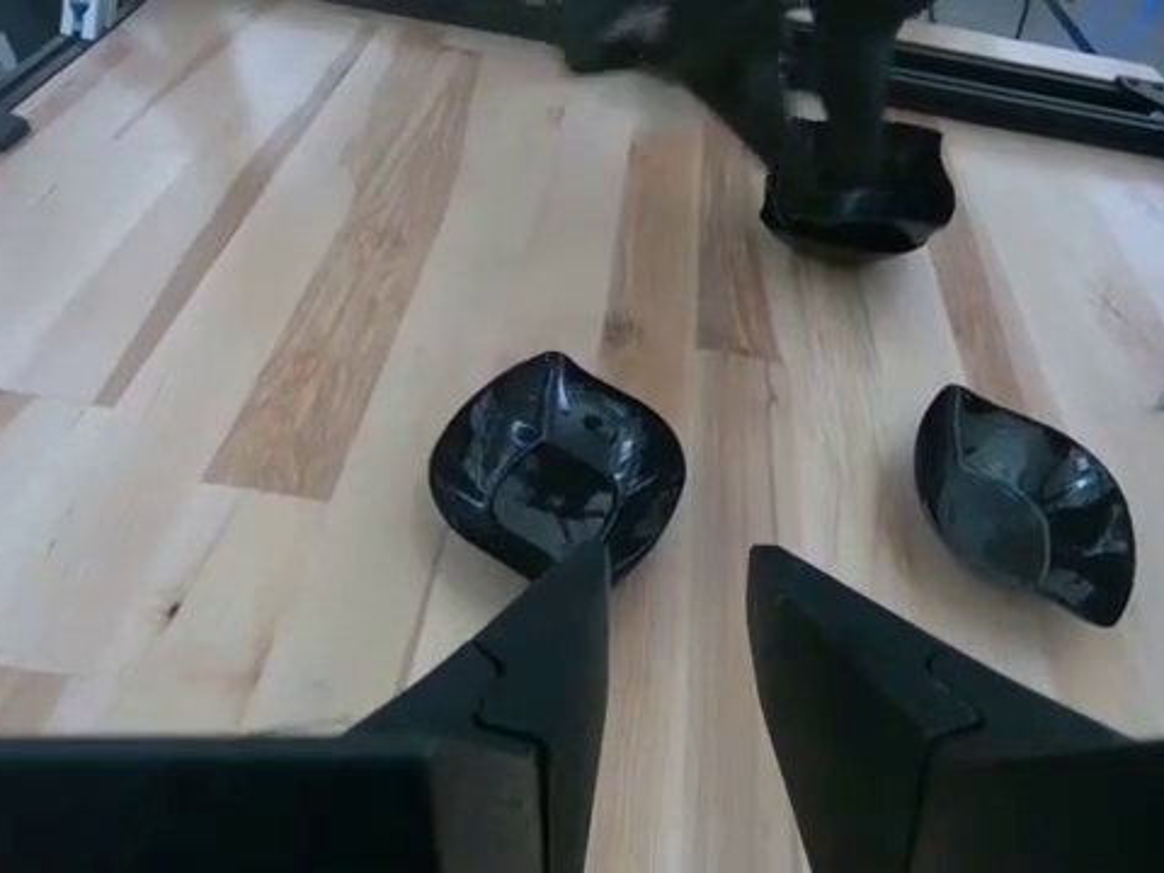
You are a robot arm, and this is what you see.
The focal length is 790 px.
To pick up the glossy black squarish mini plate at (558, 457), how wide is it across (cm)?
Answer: 8.4
